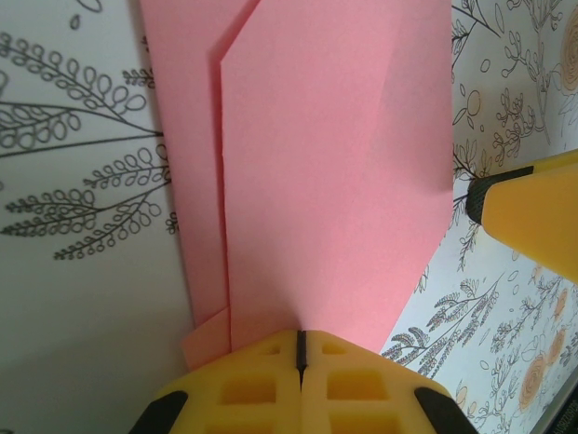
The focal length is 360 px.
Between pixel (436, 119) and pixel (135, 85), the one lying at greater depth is pixel (436, 119).
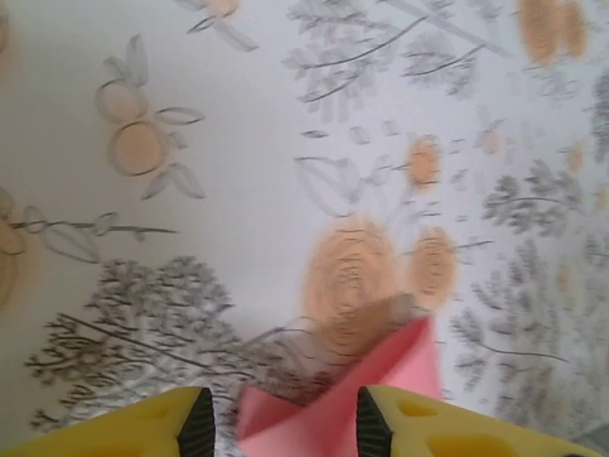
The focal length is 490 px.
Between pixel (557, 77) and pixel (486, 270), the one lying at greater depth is pixel (557, 77).
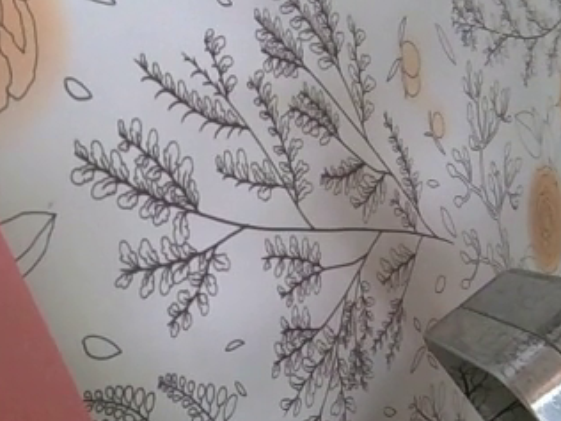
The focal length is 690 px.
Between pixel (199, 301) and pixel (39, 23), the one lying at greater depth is pixel (199, 301).
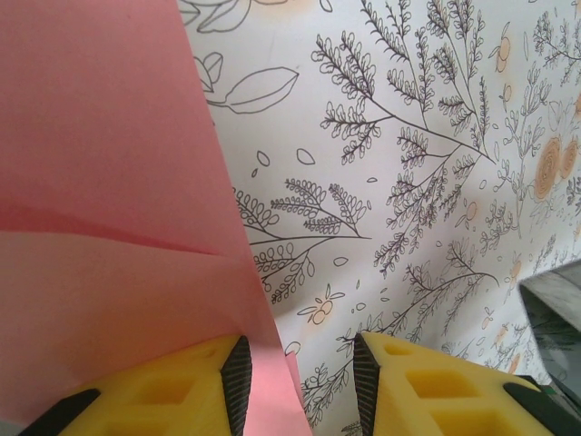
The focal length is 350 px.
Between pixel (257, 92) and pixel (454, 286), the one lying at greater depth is pixel (454, 286).
